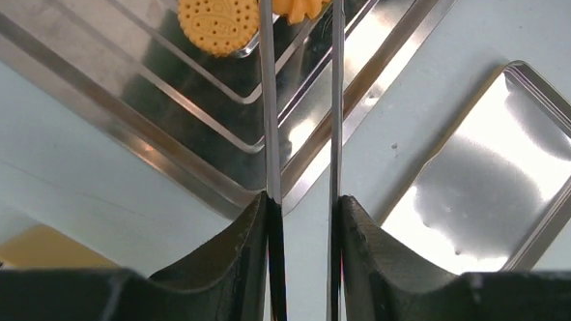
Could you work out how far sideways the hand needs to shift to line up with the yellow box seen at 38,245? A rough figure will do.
Roughly 16 centimeters to the left.

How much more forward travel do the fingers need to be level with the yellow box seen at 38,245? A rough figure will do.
Looks like 2 centimeters.

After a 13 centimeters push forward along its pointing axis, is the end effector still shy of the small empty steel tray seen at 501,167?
no

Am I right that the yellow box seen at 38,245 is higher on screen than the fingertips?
No.

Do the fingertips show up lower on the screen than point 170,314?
No.

